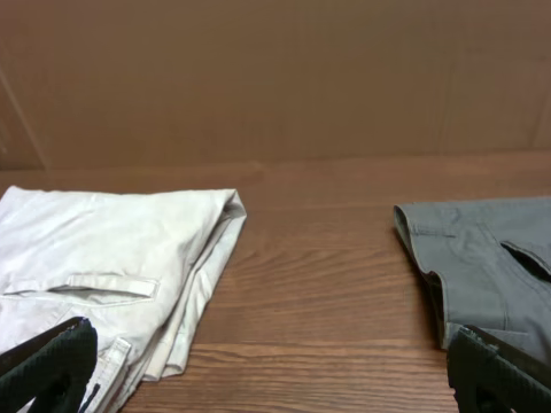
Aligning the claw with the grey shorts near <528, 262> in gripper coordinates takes 216 mm right and 109 mm down.
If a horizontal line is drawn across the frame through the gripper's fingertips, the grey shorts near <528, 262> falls above it.
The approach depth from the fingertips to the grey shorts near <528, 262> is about 193 mm.
